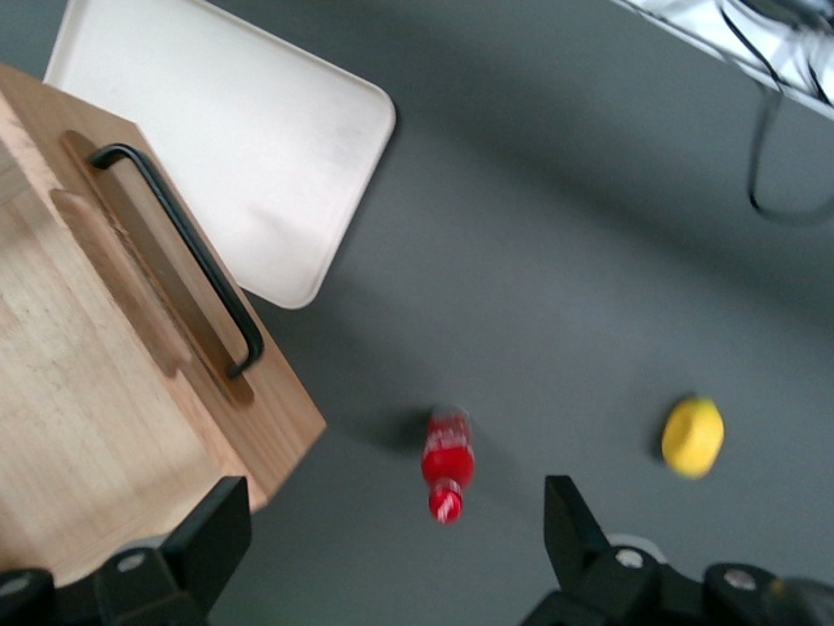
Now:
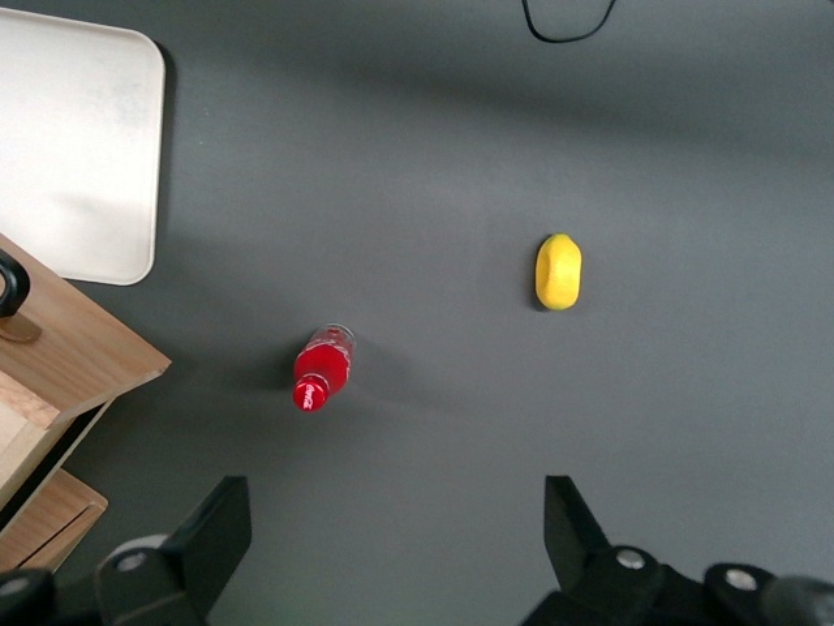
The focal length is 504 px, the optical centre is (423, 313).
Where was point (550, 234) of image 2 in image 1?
[695, 395]
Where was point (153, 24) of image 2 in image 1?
[392, 85]
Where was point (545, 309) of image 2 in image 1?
[666, 466]
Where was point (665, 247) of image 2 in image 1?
[806, 444]
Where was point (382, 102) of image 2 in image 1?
[580, 220]
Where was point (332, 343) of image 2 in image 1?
[465, 442]
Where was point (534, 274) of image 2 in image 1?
[666, 427]
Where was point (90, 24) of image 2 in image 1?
[341, 69]
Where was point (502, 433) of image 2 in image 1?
hidden
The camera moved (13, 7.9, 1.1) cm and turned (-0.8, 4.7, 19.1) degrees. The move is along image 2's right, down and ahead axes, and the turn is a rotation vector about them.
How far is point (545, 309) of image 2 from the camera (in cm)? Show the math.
Match in image 1: (666, 466)
Lens distortion: small
With the camera's turn undone = (666, 466) rotated by (0.8, -4.7, -19.1) degrees = (650, 375)
Parallax in x = 650 - 545 = 105 px
Pixels from centre = 650 - 423 = 227 px
Depth = (focal length · move right - pixels from centre · move ahead) / parallax = (504 · 13 - 227 · 1.1) / 105 = (6552 - 249.7) / 105 = 6302.3 / 105 = 60.0 cm
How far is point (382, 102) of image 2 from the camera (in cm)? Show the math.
Match in image 1: (580, 220)
Lens distortion: small
With the camera's turn undone = (580, 220) rotated by (0.8, -4.7, -19.1) degrees = (498, 176)
Parallax in x = 498 - 382 = 116 px
Pixels from centre = 498 - 423 = 75 px
Depth = (focal length · move right - pixels from centre · move ahead) / parallax = (504 · 13 - 75 · 1.1) / 116 = (6552 - 82.5) / 116 = 6469.5 / 116 = 55.8 cm
